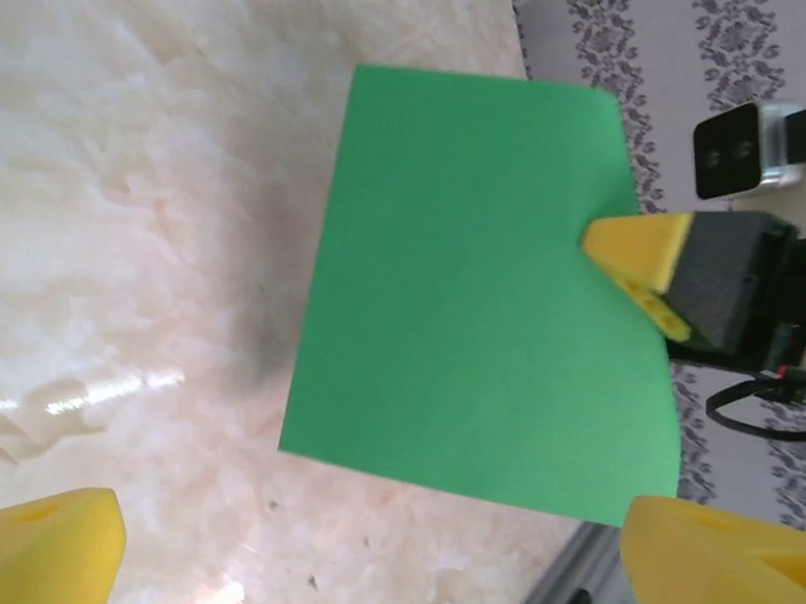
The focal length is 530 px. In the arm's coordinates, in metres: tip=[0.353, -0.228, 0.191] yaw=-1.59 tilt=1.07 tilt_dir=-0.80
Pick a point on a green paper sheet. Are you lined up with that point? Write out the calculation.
Green paper sheet: pixel (474, 362)
Going straight down, the gripper lands at: (10, 472)
Gap right in the image ≈ 0.121 m
Gap up in the image ≈ 0.045 m
Image right, in the arm's axes = (cos(yaw), sin(yaw)) = (cos(-1.59), sin(-1.59)) = (-0.019, -1.000)
Image up, in the arm's axes = (-sin(yaw), cos(yaw)) = (1.000, -0.019)
Move = gap right × image right + gap up × image up = 0.121 × (-0.019, -1.000) + 0.045 × (1.000, -0.019) = (0.043, -0.122) m
New position = tip + move = (0.353, -0.228) + (0.043, -0.122) = (0.396, -0.350) m
Distance to move = √(0.043² + (-0.122)²) = 0.129 m
Lined up (within 0.02 m)? 0.129 ≥ 0.02, so no
